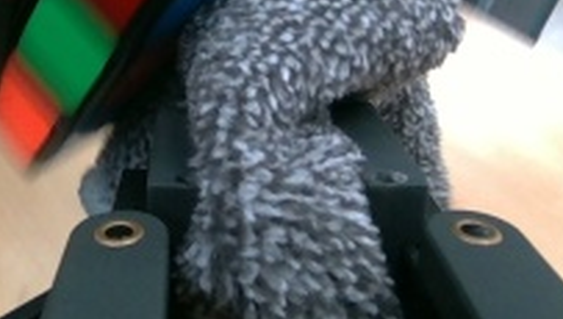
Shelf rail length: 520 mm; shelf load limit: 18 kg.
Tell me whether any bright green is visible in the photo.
Yes, there is a bright green patch at the upper left.

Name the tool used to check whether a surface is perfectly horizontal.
A spirit level

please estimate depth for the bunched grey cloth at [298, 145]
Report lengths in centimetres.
8.0 cm

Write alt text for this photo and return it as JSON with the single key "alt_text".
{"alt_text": "Close-up of fuzzy grey material between the dark jaws of a gripper, with a blurry multicoloured object at the upper left."}

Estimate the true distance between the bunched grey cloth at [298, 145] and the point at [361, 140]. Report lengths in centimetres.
1.2 cm

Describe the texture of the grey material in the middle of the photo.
It is fuzzy and looped, with short tufts mixing lighter and darker grey.

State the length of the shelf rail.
The shelf rail is 520 mm long.

